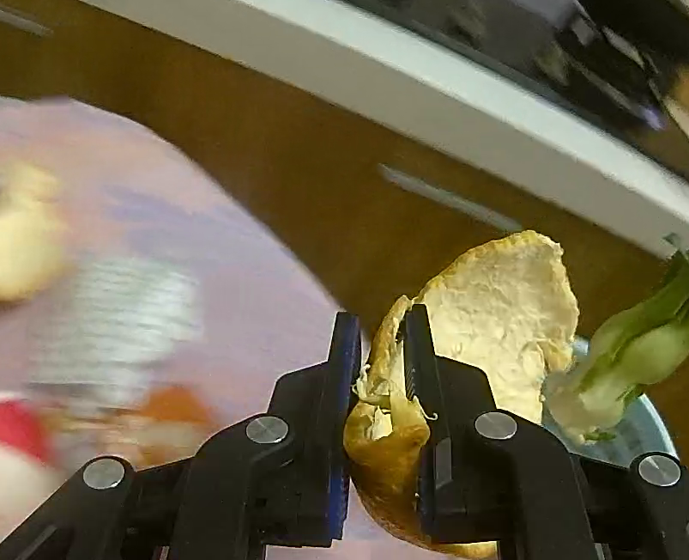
Okay, the spot at column 81, row 120 versus the spot at pixel column 119, row 324: which one's closer to the camera?
=> the spot at pixel column 119, row 324
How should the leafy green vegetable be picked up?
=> Gently, by its firm pale stem.
Which would the camera see as farther away: the spot at column 258, row 97 or the spot at column 263, row 336?
=> the spot at column 258, row 97
Range to the spot at column 307, row 58?
=> 37.5 centimeters
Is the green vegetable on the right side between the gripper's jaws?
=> No, it isn't.
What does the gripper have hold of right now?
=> It is holding a piece of orange-yellow peel with a pale inner side.
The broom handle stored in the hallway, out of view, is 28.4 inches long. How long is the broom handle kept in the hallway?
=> The broom handle is 28.4 inches long.
